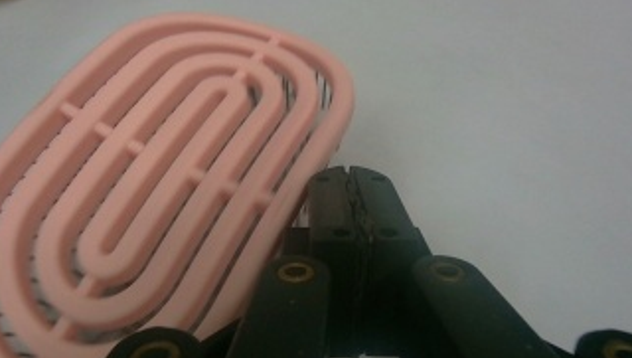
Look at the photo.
From where the picture was taken, the spot at [548, 307] is about 12.1 cm away.
The scene depth at the spot at [178, 177] is 10.1 cm.
The spot at [14, 44] sits 16.6 cm from the camera.
Comparing the spot at [4, 66] and the spot at [287, 323], the more distant object is the spot at [4, 66].
Along the camera's viewing axis, the spot at [143, 339] is 6.0 cm out.
The photo places the spot at [326, 281] at a depth of 6.9 cm.
Straight-line distance, the spot at [287, 323] to the spot at [548, 307]: 9.4 cm.
